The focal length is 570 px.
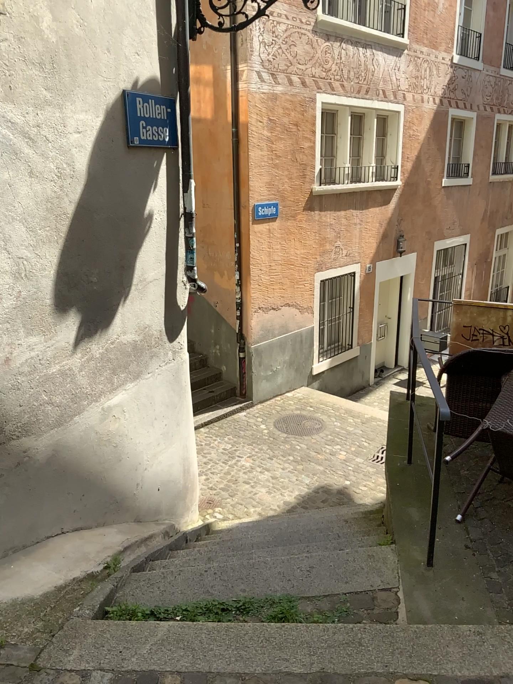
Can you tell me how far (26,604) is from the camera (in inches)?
101

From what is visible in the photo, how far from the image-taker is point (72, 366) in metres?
3.13

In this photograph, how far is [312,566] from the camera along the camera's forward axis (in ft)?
9.65

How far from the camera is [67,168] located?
2879mm

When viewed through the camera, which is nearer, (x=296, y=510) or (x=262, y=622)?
(x=262, y=622)

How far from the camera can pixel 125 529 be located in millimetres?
3551

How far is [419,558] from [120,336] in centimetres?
213

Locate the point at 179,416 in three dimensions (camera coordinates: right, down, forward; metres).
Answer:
(-0.59, 0.58, 4.29)

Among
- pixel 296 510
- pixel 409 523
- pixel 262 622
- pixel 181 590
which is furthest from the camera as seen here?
pixel 296 510

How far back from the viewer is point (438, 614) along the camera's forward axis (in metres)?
2.52

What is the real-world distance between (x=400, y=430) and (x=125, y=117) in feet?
9.60

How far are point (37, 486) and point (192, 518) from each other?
1678 millimetres

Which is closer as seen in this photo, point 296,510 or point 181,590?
point 181,590

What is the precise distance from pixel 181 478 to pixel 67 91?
278 cm

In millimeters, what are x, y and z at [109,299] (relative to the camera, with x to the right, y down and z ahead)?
(-866, -238, 3330)

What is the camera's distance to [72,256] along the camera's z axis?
9.82 feet

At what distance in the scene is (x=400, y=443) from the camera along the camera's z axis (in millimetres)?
4230

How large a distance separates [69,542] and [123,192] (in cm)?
201

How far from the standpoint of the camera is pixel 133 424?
375 centimetres

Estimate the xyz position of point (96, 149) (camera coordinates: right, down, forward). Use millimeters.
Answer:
(-866, -1022, 3055)

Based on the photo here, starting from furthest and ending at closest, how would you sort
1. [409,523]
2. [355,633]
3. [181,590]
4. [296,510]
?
1. [296,510]
2. [409,523]
3. [181,590]
4. [355,633]

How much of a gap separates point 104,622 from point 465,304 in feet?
11.9
